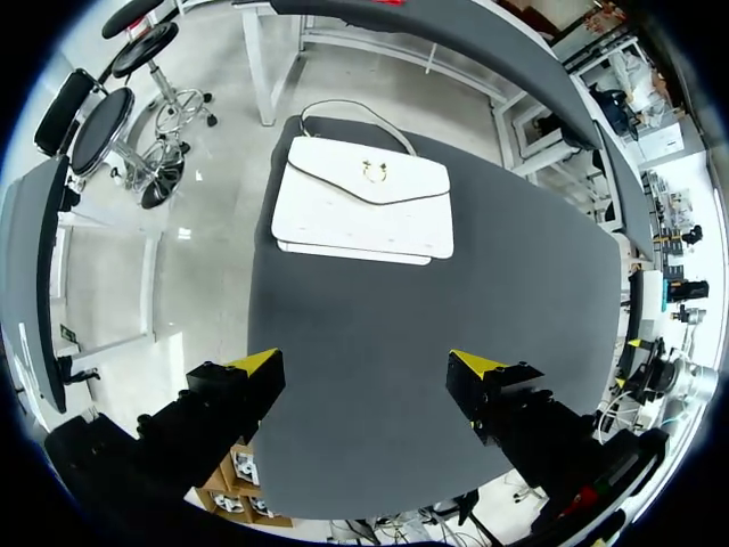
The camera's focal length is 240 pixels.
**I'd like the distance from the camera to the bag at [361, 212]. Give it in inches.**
The depth is 9.6 in.

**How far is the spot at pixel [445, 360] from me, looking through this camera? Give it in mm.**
Maybe 325 mm.

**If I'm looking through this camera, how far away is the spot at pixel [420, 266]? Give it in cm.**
Estimated at 32.4 cm.

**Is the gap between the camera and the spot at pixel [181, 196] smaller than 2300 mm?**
yes

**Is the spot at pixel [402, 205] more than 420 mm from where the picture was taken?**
no

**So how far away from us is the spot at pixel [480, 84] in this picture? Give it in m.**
About 1.227 m.

